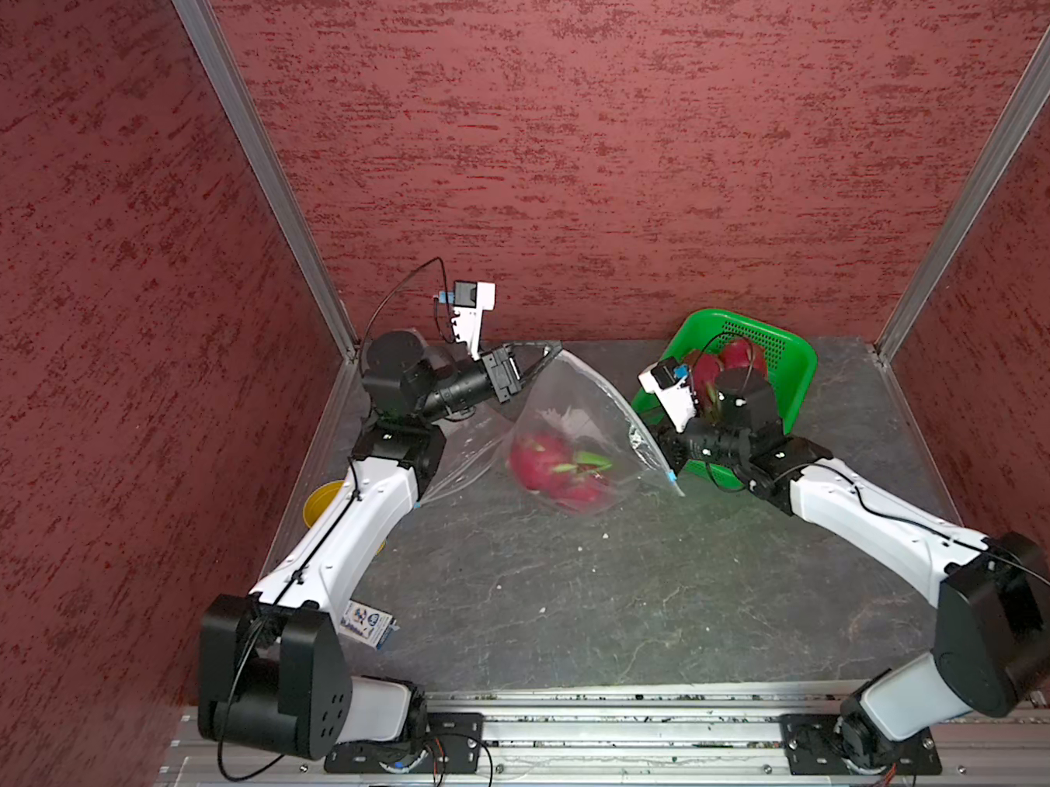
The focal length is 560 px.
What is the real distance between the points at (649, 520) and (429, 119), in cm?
74.7
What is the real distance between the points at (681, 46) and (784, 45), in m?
0.146
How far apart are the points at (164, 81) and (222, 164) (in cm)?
13.1
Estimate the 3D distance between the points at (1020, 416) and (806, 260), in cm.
44.5
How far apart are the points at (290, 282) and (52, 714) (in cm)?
72.1
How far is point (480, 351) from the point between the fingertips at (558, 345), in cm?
10.3
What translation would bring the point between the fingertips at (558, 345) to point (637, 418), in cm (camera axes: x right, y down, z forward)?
10.2, 9.2, 2.4
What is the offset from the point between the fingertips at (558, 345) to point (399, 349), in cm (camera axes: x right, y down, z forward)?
-15.6, 1.5, -12.1
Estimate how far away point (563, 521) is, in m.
0.971
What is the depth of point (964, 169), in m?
0.960
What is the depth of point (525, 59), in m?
0.814
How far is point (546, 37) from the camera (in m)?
0.792
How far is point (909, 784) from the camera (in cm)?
72.9
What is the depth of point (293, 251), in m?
1.050
